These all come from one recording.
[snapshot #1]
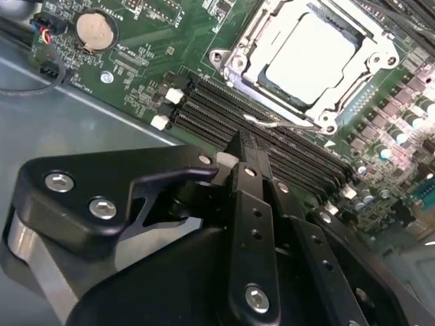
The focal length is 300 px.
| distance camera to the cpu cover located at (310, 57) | 17.7 cm. |
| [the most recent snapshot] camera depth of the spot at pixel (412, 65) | 18.8 cm. |
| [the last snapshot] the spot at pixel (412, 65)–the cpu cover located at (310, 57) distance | 6.9 cm. |
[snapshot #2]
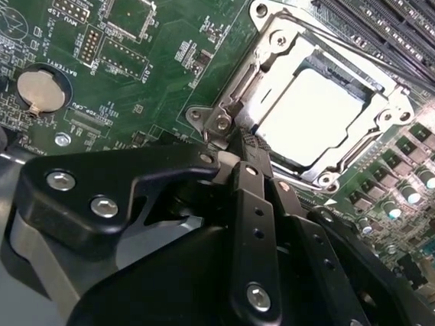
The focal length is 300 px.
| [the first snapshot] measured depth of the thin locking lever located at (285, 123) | 21.0 cm. |
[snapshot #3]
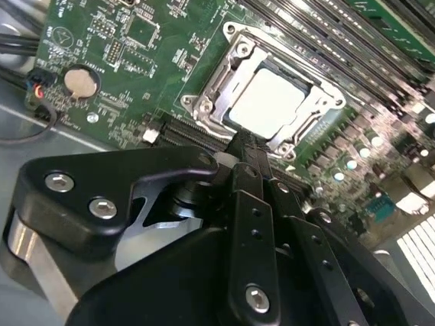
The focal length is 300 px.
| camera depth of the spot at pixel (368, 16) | 17.1 cm. |
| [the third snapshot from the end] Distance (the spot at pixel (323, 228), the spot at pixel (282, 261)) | 2.9 cm. |
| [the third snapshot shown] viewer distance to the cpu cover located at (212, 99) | 21.0 cm. |
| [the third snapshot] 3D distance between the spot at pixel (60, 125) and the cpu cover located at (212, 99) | 11.2 cm. |
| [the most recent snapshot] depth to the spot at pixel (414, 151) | 23.1 cm. |
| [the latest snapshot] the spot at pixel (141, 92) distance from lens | 21.0 cm. |
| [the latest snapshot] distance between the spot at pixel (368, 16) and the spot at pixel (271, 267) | 16.5 cm. |
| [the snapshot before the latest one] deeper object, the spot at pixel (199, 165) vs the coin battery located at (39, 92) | The coin battery located at (39, 92). |
